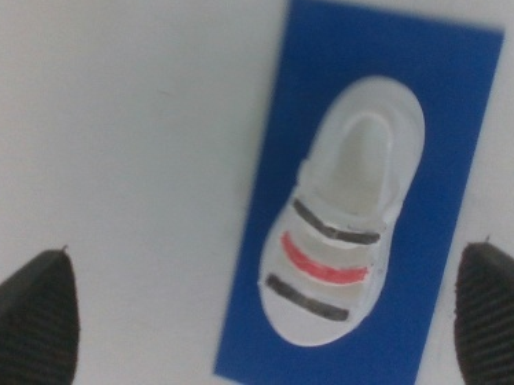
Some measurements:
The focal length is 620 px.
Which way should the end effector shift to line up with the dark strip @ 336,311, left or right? Right.
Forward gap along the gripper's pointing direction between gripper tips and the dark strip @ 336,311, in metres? 0.126 metres.
